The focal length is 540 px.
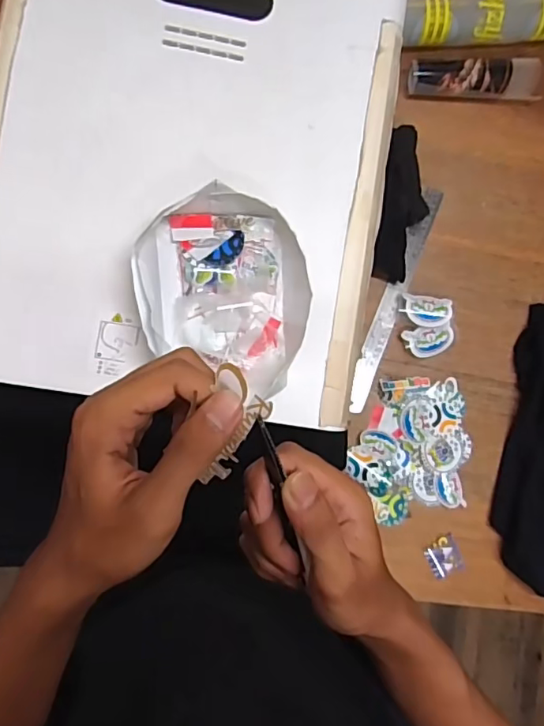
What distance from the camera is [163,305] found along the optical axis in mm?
513

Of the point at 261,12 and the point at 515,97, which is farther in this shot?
the point at 515,97

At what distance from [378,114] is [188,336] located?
1.000 feet

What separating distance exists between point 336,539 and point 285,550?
0.039m

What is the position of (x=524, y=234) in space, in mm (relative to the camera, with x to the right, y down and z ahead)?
(350, -178, 752)

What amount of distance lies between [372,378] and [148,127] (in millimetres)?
400

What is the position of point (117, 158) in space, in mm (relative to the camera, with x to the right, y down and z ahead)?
(-146, -193, 515)

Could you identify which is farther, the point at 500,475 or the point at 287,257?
the point at 500,475

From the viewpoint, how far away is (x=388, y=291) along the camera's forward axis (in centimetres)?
72.8

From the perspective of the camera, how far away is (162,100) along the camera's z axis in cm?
53.3

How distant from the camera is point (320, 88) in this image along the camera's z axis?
56.1 cm

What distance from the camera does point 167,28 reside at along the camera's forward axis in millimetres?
548

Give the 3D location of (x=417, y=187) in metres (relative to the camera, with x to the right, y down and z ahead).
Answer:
(0.191, -0.230, 0.717)

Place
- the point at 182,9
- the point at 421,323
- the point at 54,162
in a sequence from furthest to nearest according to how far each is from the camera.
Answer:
the point at 421,323
the point at 182,9
the point at 54,162

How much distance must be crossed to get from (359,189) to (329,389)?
0.206 m

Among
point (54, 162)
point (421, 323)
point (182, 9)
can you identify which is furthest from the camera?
point (421, 323)

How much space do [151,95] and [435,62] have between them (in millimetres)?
423

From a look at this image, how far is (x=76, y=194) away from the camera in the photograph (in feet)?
1.663

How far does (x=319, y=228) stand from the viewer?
1.813ft

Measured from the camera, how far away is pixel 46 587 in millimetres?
262

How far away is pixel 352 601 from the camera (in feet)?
0.933

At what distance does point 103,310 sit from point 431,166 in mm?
488

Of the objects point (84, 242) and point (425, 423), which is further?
point (425, 423)
